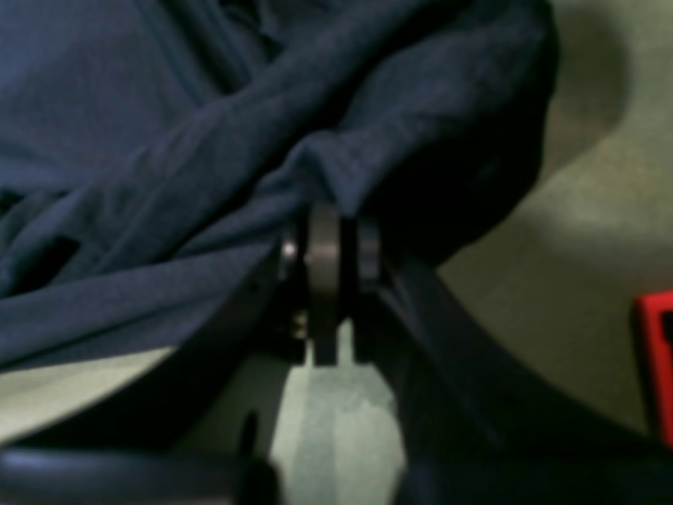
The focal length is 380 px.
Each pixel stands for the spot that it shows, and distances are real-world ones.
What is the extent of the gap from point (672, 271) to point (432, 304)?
0.090m

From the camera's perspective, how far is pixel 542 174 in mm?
125

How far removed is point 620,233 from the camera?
11.7 centimetres

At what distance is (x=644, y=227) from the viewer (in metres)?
0.115

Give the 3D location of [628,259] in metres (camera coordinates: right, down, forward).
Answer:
(0.090, 0.002, 0.117)

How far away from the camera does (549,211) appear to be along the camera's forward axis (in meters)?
0.125

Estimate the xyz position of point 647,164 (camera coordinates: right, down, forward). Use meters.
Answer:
(0.095, -0.027, 0.115)

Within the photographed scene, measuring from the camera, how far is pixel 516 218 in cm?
12.7

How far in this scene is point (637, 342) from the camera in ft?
0.377

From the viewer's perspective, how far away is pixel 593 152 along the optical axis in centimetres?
12.1

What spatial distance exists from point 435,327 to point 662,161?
10.2 cm

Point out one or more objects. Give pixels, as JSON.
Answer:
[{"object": "shirt", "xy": [99, 174]}]

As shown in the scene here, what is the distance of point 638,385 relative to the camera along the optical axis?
0.376 feet

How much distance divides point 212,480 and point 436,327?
1.73 inches
